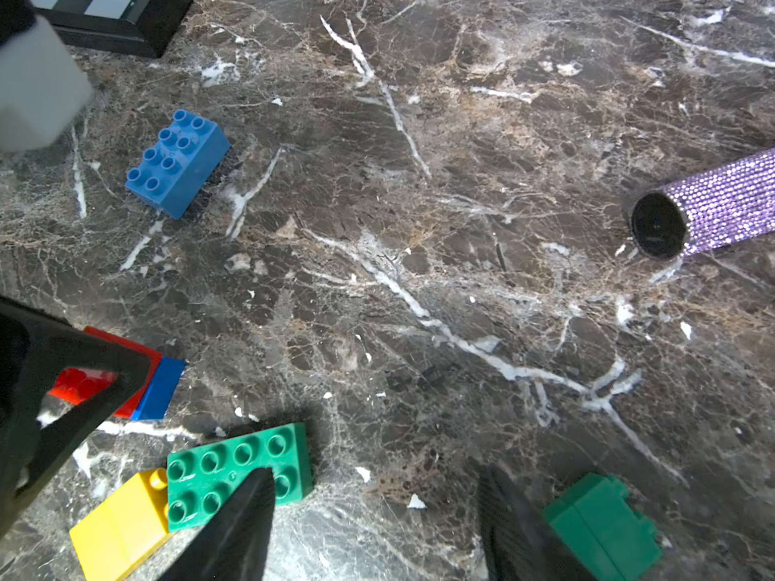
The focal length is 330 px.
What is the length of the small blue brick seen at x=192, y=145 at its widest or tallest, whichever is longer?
~64 millimeters
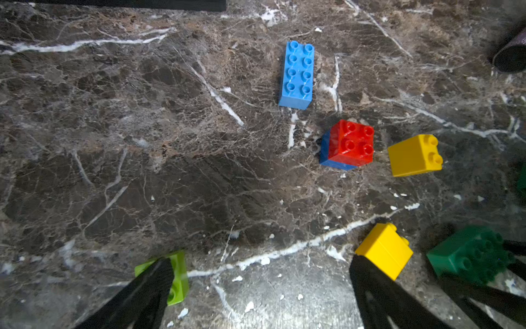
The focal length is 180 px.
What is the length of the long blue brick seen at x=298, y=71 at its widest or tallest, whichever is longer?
~67 millimeters
